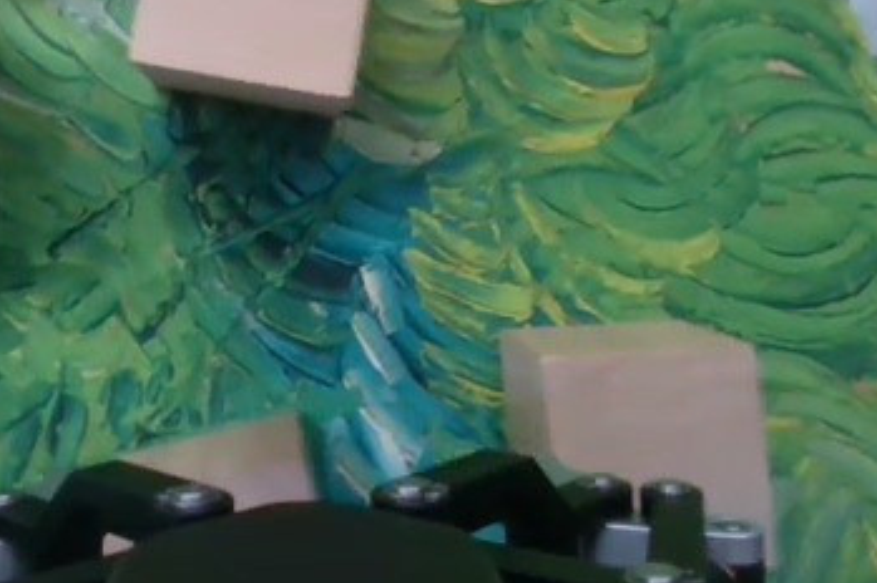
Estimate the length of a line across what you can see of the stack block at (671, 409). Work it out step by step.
True size ≈ 7.6 cm
Edge pixels: (502, 354), (765, 440)
Apparent size = √((765 - 502)² + (440 - 354)²) = 277 px
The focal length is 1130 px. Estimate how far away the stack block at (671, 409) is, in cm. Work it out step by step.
Depth = focal length · true size / apparent size = 1130 · 7.6 / 277 = 31.0 cm
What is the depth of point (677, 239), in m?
0.363
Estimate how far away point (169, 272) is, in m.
0.354
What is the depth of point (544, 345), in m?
0.320
